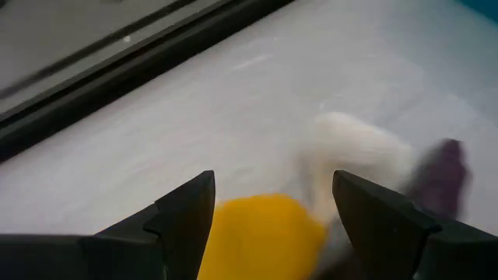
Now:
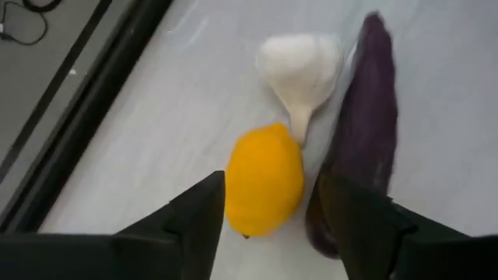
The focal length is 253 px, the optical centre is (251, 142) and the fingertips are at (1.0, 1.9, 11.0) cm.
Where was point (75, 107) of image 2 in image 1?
[94, 75]
